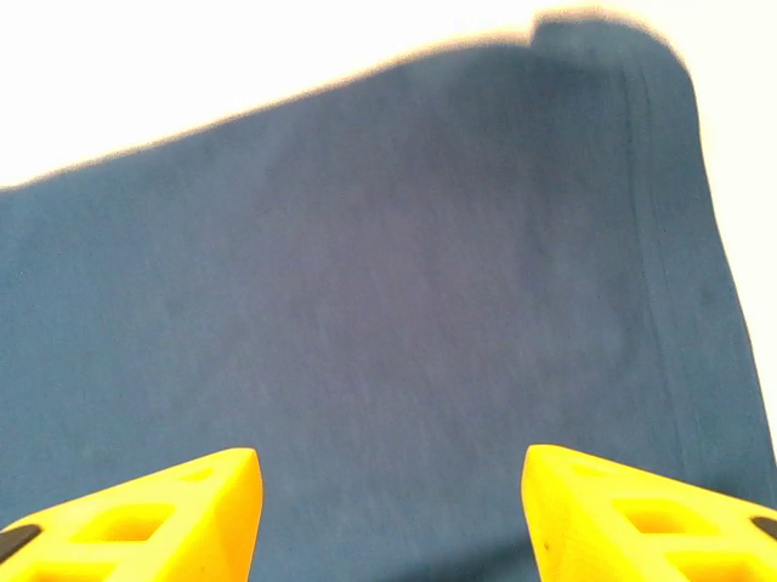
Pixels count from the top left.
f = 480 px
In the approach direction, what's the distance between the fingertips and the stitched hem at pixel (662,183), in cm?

Around 9.3cm.

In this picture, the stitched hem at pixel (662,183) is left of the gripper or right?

Right.

